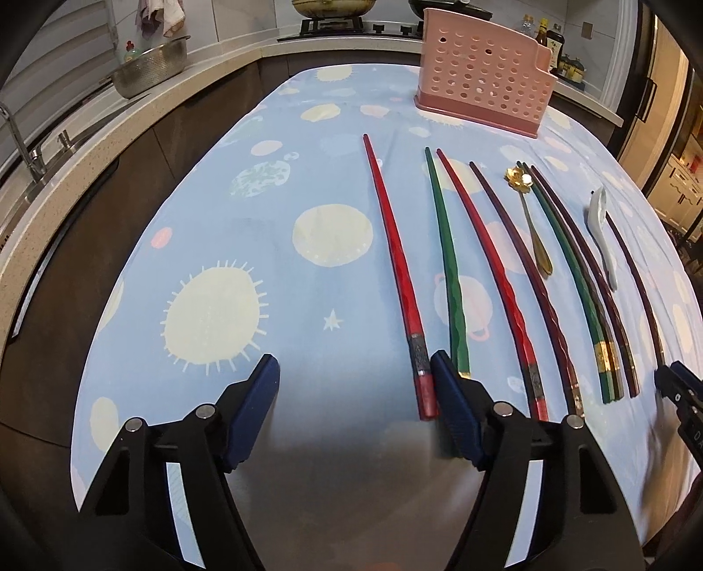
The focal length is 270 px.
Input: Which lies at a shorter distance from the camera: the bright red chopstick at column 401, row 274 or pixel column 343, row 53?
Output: The bright red chopstick at column 401, row 274
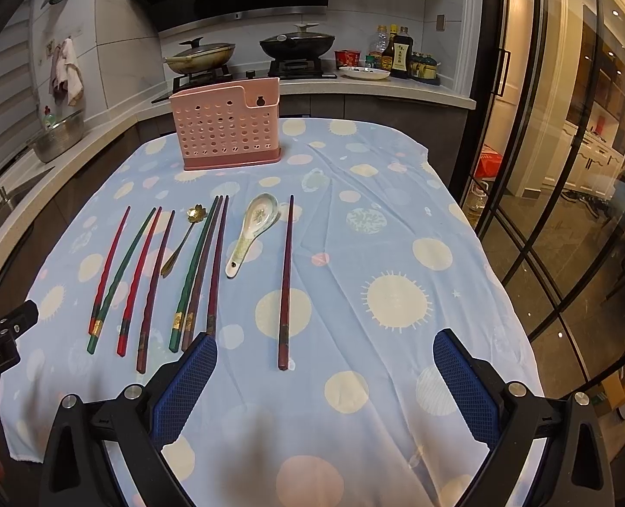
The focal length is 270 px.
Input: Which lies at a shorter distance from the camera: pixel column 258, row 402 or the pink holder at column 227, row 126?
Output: Pixel column 258, row 402
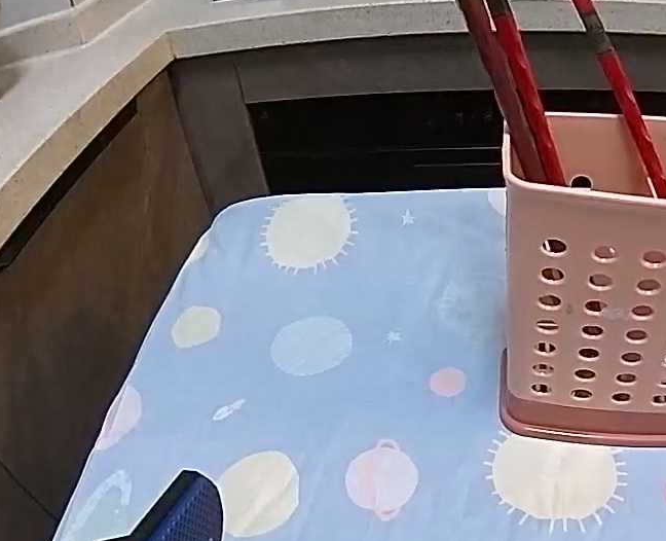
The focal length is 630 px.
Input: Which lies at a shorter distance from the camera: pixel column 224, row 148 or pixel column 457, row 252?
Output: Pixel column 457, row 252
